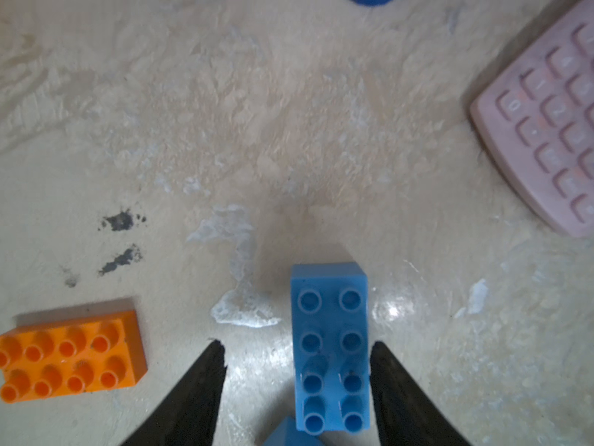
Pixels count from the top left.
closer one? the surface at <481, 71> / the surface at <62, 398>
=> surface at <481, 71>
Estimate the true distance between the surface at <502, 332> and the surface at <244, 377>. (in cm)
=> 12.8
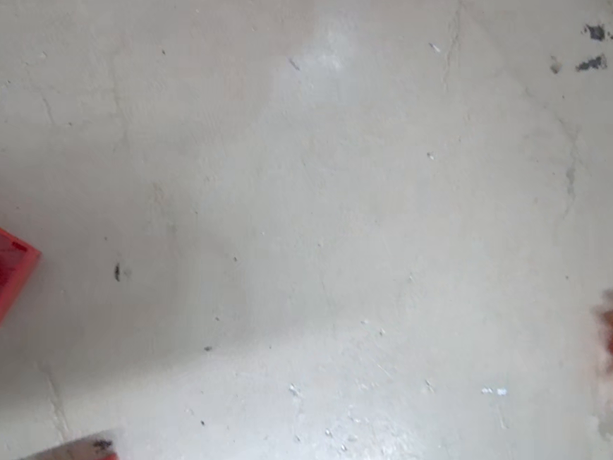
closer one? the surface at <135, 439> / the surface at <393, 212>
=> surface at <135, 439>
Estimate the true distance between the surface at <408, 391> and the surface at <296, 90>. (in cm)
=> 14.4
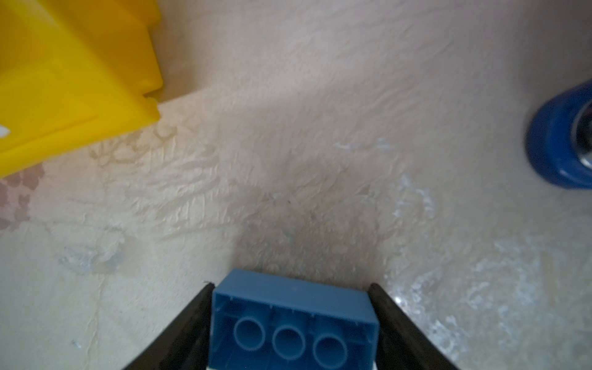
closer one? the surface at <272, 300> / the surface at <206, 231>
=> surface at <272, 300>
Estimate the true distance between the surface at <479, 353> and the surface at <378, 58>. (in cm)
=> 13.1
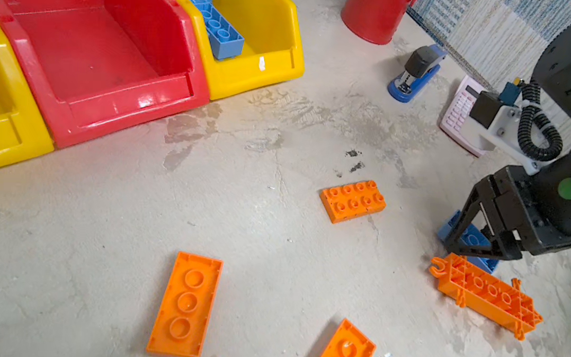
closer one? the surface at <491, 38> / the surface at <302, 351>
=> surface at <302, 351>
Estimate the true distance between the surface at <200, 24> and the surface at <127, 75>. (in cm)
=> 9.2
